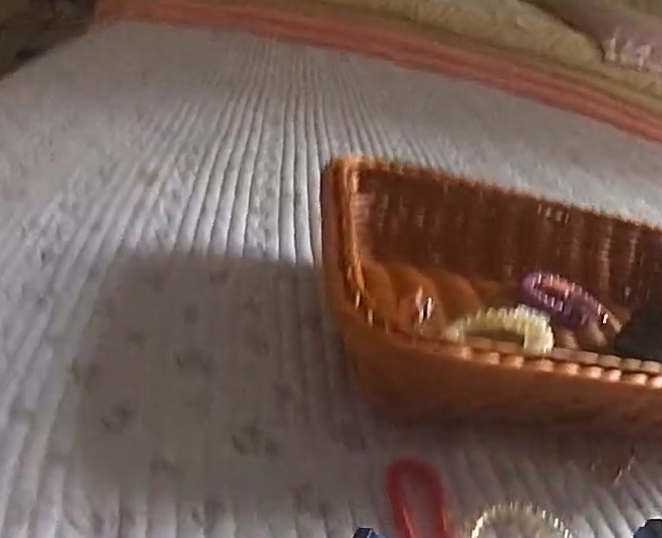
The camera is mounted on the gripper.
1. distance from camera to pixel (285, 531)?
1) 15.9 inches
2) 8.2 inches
2) 8.2 inches
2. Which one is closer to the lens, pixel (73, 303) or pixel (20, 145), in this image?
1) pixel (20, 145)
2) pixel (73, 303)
2) pixel (73, 303)
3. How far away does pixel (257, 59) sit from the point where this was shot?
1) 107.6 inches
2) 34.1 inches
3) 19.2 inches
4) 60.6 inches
2) 34.1 inches
